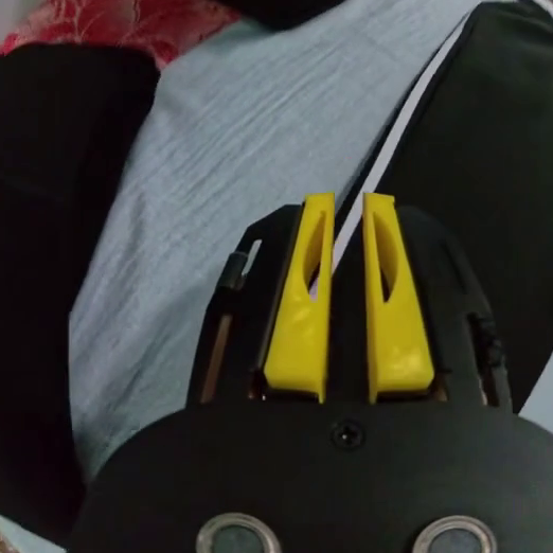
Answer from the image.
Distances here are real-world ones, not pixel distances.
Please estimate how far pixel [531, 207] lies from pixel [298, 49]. Roughly 321mm
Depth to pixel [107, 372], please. Roughly 225mm
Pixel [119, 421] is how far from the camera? Roughly 223mm
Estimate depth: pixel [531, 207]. Roughly 248mm
